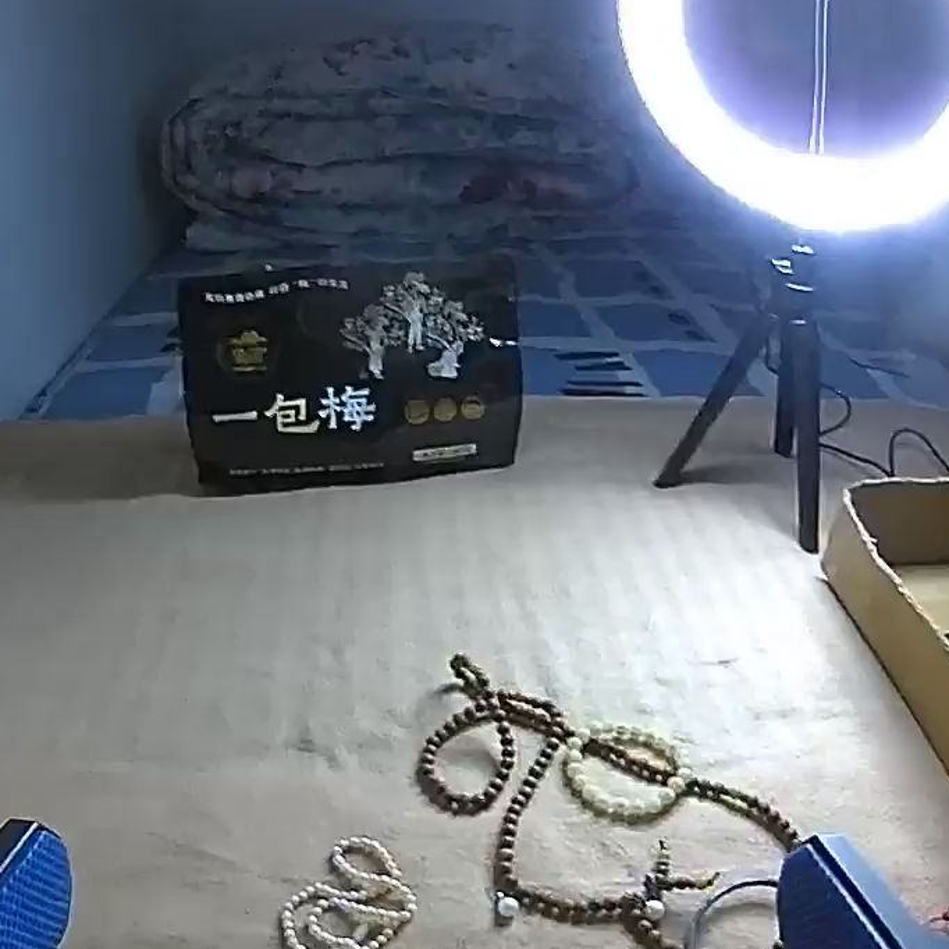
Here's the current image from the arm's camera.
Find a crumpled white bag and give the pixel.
No crumpled white bag visible.

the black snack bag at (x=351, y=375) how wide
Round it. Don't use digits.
Sixteen centimetres.

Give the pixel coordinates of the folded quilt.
(x=400, y=131)

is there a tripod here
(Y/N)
Y.

